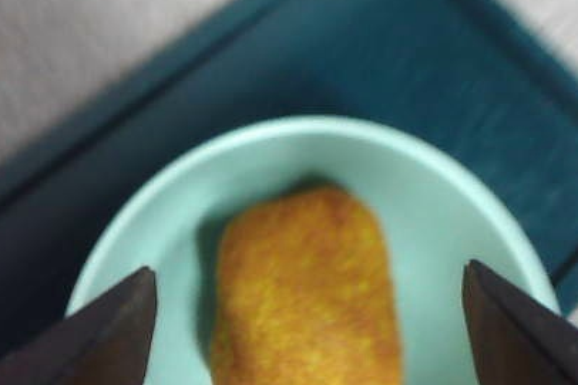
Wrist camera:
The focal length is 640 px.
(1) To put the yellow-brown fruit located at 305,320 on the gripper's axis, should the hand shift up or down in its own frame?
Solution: down
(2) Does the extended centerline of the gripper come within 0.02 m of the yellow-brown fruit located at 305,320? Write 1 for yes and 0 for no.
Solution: 0
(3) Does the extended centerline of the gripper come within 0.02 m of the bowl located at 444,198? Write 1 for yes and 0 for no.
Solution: 0
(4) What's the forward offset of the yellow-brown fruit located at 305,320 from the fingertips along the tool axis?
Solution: 3.4 cm
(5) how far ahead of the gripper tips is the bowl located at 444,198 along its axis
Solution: 6.1 cm
